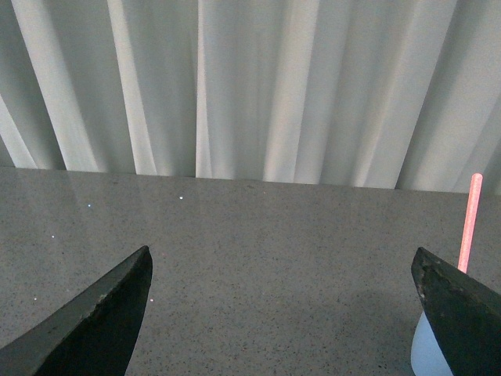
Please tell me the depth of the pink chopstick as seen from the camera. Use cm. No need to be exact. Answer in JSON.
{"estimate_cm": 31}
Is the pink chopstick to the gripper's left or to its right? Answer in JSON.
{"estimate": "right"}
